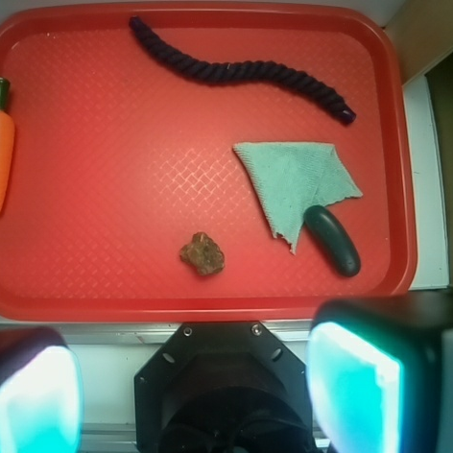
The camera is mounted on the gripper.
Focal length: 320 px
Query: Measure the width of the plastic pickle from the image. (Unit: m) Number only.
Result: 0.026
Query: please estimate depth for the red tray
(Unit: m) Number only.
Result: 0.284
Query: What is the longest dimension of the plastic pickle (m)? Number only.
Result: 0.071
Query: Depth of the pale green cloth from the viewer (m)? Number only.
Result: 0.288
